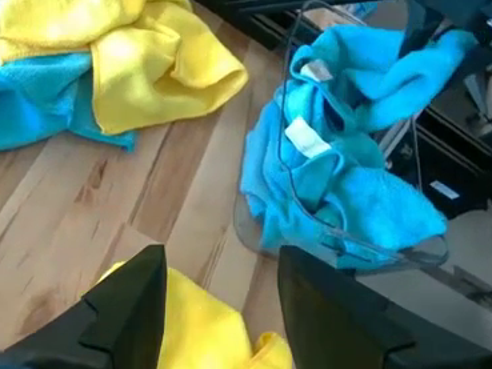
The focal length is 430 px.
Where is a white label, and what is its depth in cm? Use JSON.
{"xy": [302, 135], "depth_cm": 36.8}
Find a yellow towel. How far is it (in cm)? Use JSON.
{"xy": [83, 1], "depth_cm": 39.4}
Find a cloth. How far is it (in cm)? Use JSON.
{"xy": [320, 187], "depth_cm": 36.9}
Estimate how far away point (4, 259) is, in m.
0.324
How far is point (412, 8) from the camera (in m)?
0.358
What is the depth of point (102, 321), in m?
0.066
